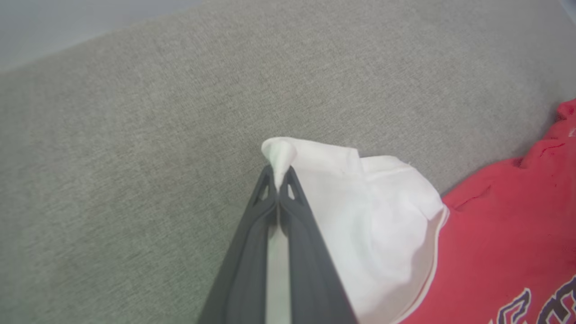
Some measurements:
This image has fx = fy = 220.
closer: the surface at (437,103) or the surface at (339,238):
the surface at (339,238)
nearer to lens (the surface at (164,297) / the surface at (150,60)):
the surface at (164,297)
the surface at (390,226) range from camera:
0.15 meters
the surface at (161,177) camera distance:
0.13 meters
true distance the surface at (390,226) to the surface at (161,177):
0.15 meters
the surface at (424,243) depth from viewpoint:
0.15 meters
